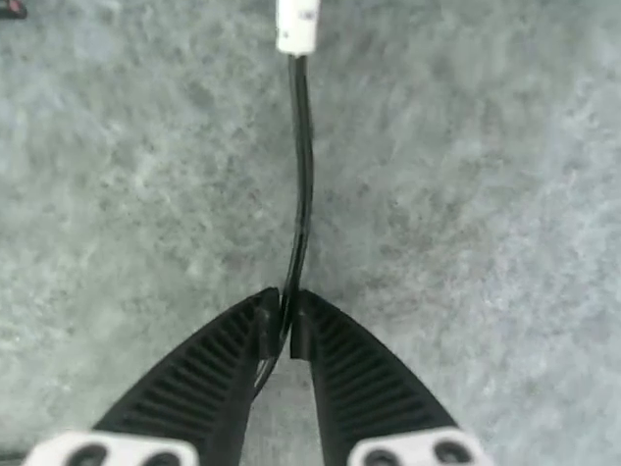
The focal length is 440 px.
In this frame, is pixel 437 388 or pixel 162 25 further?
pixel 437 388

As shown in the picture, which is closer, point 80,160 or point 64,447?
point 64,447

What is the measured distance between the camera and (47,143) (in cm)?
10.7

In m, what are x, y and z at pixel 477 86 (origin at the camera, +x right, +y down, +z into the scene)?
(0.038, -0.033, 0.100)

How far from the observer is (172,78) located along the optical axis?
10.1cm

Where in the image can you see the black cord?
[301, 165]

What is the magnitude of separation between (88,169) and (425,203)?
0.273 ft

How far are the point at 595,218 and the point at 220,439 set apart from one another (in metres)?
0.102

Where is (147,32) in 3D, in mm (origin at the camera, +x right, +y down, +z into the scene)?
(-35, -43, 97)

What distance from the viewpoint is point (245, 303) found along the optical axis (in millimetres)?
117

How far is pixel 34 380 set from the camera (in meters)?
0.135

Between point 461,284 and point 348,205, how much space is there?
0.038 metres

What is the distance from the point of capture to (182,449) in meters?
0.074

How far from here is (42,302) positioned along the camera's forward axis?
125 millimetres

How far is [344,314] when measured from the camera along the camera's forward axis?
0.369 ft

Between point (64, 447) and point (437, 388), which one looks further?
point (437, 388)

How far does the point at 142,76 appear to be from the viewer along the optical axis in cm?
10.0
